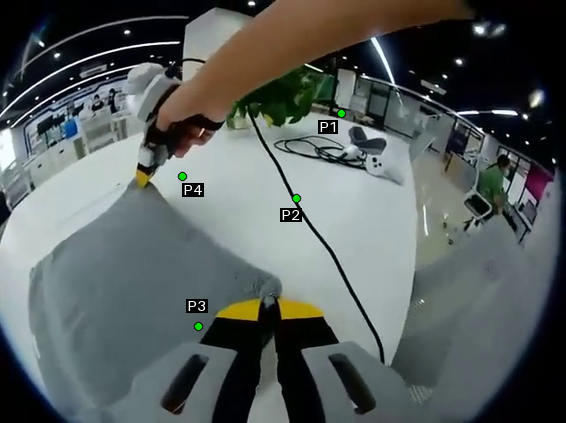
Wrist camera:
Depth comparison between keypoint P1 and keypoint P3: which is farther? keypoint P1
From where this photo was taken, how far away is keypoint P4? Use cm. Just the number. 37.7
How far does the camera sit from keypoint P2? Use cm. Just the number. 34.4
